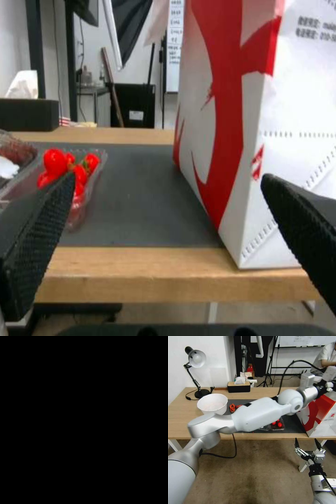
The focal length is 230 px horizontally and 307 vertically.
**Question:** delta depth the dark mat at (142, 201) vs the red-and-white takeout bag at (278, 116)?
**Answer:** 12.5 centimetres

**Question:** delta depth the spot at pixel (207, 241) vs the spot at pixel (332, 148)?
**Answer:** 4.0 centimetres

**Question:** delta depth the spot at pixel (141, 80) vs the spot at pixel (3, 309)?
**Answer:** 262.0 centimetres

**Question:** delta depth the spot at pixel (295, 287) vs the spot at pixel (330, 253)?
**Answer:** 11.3 centimetres

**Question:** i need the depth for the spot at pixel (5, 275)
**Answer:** 6.5 centimetres

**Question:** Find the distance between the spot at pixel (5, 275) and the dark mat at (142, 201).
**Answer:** 23.8 centimetres

